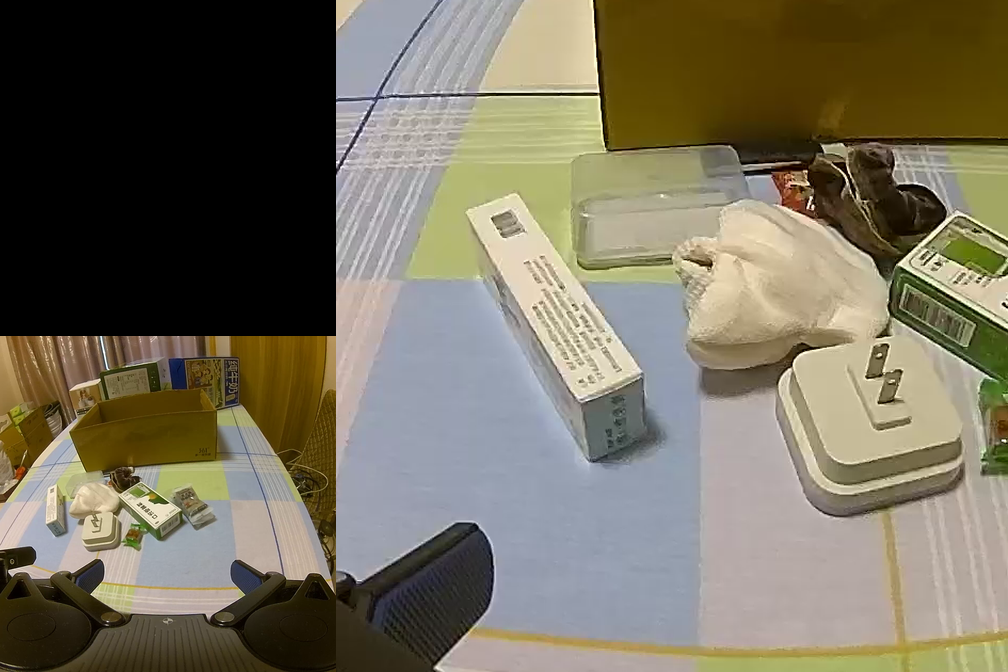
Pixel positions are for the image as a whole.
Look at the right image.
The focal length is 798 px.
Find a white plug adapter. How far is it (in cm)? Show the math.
Location: (871, 424)
Opposite edges: (786, 445), (951, 400)
Apparent size = sqrt((951 - 786)^2 + (445 - 400)^2) = 171 px
Actual size ≈ 6.5 cm
Depth = focal length * actual size / apparent size = 798 * 6.5 / 171 = 30.3 cm
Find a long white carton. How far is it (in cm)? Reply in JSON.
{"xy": [556, 326], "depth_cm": 29.7}
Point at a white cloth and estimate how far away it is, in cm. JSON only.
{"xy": [775, 291], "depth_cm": 31.3}
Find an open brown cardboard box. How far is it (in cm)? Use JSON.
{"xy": [862, 35], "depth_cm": 39.5}
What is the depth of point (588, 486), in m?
0.29
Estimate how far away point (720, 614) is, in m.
0.26
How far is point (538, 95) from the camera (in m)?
0.47
